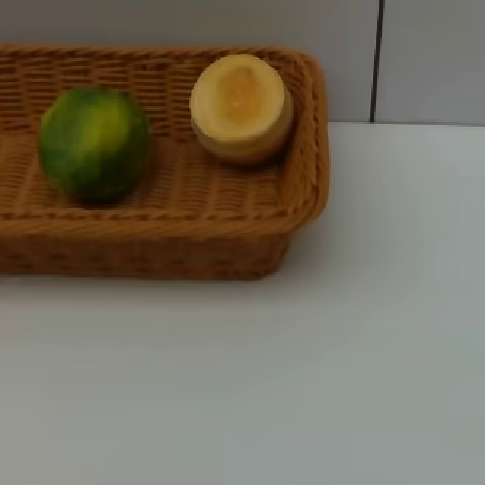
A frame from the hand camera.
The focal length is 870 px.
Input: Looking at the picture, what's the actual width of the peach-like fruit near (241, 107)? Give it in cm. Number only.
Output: 6.8
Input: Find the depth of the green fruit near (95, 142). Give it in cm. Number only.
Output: 53.6
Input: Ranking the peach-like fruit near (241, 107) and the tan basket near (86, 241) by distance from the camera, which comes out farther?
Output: peach-like fruit
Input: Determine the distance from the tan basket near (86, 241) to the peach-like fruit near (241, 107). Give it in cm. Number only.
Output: 14.6
